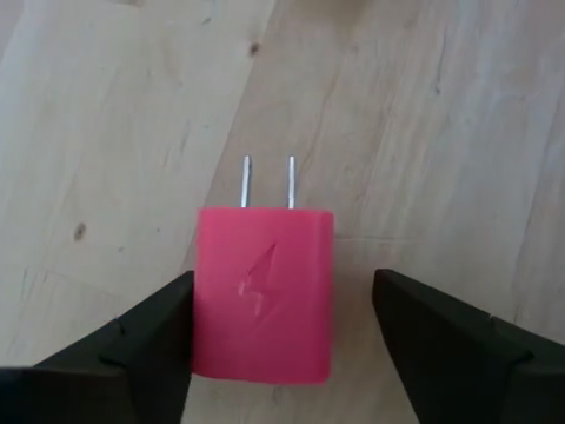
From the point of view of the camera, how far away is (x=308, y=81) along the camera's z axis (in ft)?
0.415

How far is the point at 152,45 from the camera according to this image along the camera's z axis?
0.431ft

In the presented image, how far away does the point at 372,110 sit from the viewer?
124 mm

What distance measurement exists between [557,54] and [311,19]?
0.077m

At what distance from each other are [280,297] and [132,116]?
0.085 metres

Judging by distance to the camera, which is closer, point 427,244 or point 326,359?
point 326,359

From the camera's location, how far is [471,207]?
0.117 metres

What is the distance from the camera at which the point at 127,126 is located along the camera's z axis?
0.127 meters

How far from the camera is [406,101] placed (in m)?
0.124

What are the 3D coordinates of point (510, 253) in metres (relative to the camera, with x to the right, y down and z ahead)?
(0.065, 0.012, 0.115)

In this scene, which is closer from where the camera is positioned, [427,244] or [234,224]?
[234,224]

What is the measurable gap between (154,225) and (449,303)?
87mm

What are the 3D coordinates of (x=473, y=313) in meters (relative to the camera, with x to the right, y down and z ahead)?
(0.038, 0.020, 0.078)

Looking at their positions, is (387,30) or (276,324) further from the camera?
(387,30)

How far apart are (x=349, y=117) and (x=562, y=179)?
64mm

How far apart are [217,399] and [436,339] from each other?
0.067 meters

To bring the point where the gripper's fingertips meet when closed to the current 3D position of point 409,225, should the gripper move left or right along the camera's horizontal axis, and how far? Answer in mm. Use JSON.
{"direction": "right", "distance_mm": 37}

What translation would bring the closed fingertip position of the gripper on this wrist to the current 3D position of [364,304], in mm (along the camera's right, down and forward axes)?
(23, 7, 4)

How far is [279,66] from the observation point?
12.8cm

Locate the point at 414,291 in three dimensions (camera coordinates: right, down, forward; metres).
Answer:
(0.030, 0.018, 0.090)

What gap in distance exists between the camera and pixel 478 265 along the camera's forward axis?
0.376 feet

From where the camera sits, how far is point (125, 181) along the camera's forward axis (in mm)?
124

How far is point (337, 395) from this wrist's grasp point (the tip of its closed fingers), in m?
0.035

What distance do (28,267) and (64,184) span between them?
0.100ft

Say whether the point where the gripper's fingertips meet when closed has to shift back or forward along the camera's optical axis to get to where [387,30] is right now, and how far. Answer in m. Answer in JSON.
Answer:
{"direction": "forward", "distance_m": 0.018}
